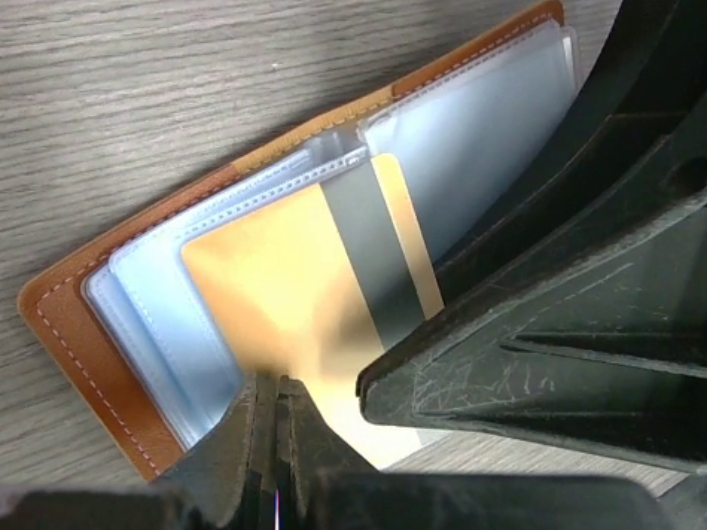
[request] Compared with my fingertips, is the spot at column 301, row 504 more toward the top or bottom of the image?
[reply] Bottom.
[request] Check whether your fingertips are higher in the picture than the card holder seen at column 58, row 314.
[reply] No.
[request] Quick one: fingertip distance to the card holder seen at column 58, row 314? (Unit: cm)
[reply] Approximately 5.5 centimeters.
